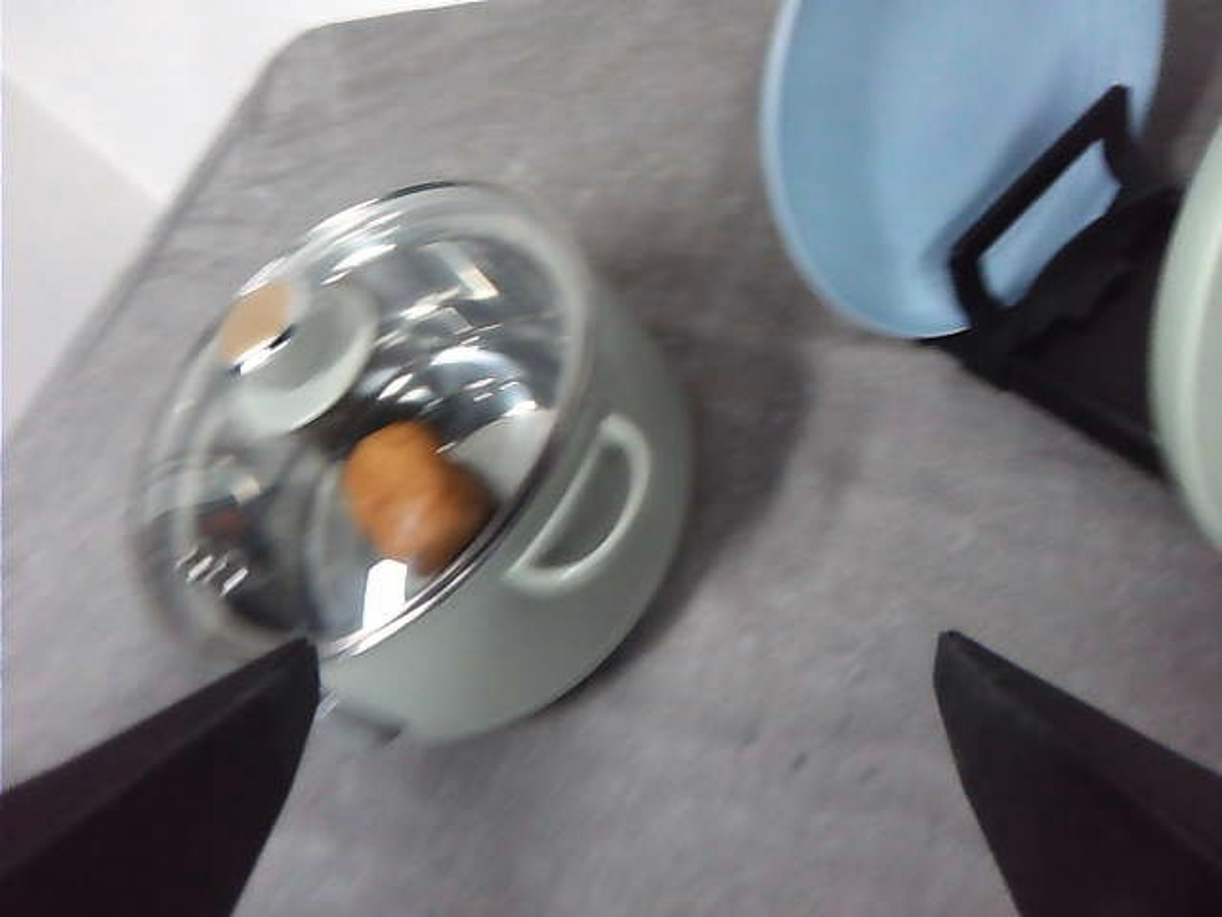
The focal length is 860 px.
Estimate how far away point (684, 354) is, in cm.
49.4
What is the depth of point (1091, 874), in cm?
8.2
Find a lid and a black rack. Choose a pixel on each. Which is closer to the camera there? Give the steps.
Lid: at (430, 306), depth ≈ 45.2 cm
Black rack: at (1072, 344), depth ≈ 39.1 cm
Depths: 39.1 < 45.2
Answer: black rack
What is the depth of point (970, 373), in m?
0.413
